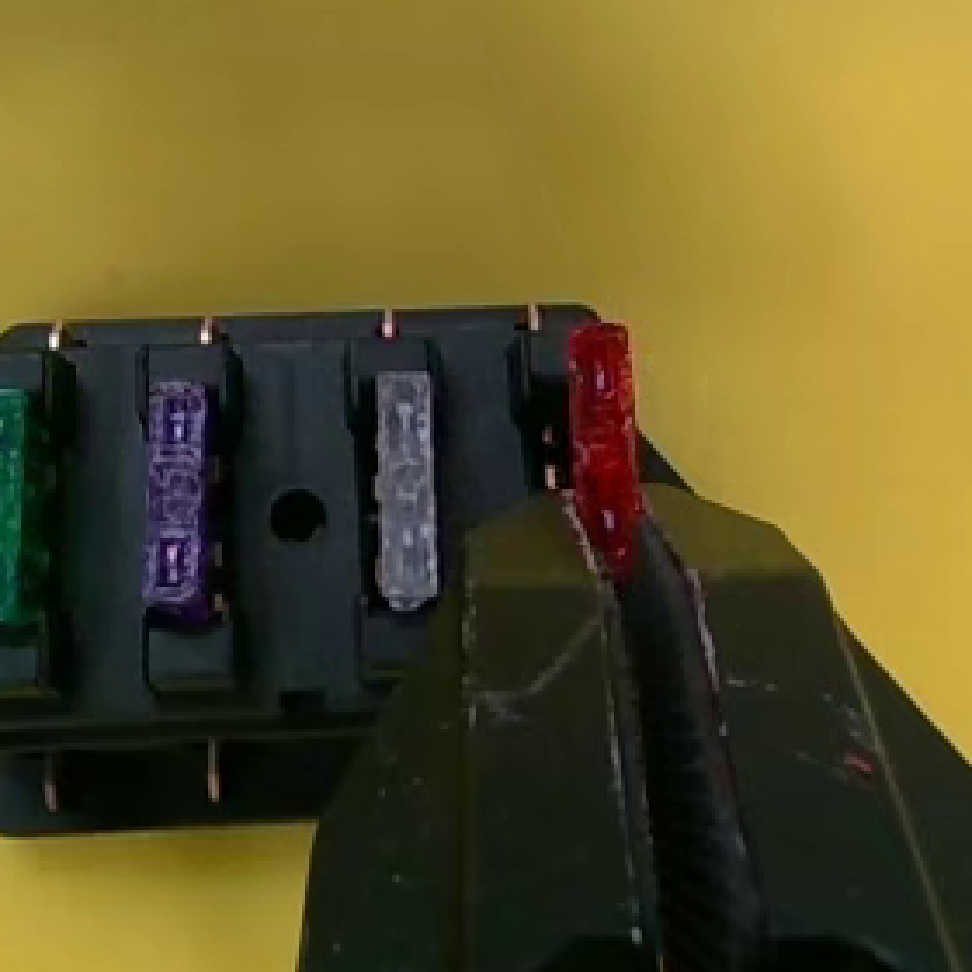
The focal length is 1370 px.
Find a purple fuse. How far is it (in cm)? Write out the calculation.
Location: (182, 411)
Opposite edges: (180, 383), (180, 623)
Span in the image = 623 - 383 = 240 px
Physical span ≈ 2.2 cm
Distance from the camera = focal length × physical span / span in the image = 1370 × 2.2 / 240 = 12.6 cm
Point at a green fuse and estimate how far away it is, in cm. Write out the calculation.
Location: (5, 484)
Opposite edges: (0, 390), (0, 626)
Span in the image = 626 - 390 = 236 px
Physical span ≈ 2.1 cm
Distance from the camera = focal length × physical span / span in the image = 1370 × 2.1 / 236 = 12.2 cm
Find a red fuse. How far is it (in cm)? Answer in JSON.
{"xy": [605, 446], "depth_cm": 10.1}
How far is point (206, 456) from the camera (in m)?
0.123
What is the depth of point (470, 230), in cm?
15.3
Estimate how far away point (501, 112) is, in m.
0.158
